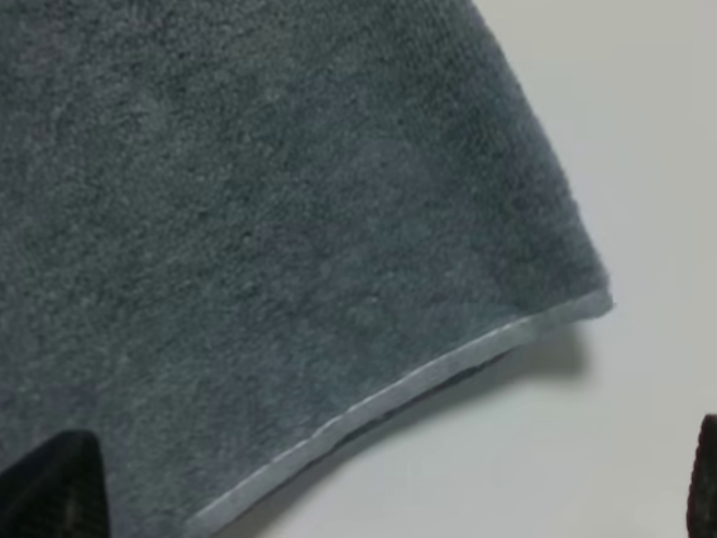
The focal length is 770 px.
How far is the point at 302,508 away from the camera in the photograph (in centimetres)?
18.7

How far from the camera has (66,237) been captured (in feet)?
0.56

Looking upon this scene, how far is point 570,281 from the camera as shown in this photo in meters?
0.17

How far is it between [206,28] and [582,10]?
0.311ft

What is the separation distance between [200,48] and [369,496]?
11.2 cm

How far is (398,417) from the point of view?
0.19 m

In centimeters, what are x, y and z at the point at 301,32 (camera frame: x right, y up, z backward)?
(-1.3, 5.4, -17.8)

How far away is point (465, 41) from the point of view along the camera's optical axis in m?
0.17

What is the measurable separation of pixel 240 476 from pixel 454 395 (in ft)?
0.18

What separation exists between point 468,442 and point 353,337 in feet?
0.14

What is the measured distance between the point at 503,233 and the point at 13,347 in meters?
0.11

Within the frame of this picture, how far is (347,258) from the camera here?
180mm

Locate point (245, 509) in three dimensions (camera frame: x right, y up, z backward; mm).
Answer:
(-25, -54, -173)

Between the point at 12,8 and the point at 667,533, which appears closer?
the point at 12,8

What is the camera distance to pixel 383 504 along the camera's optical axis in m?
0.19

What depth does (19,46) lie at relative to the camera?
17.0 cm

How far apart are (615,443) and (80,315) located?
134mm

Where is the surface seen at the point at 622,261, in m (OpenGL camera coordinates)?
(0.069, 0.002, -0.201)

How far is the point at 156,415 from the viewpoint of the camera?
0.566 feet

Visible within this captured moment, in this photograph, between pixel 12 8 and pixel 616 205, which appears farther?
pixel 616 205
